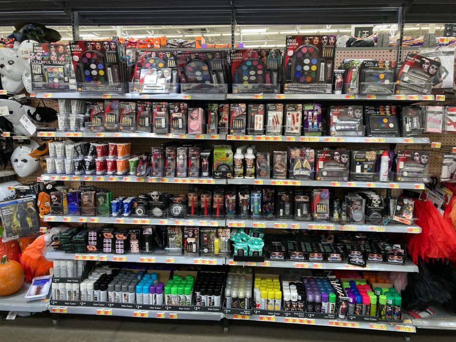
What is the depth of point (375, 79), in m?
2.557
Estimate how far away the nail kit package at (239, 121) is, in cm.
273.8
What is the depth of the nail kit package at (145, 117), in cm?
281.2
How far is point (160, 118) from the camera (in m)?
2.770
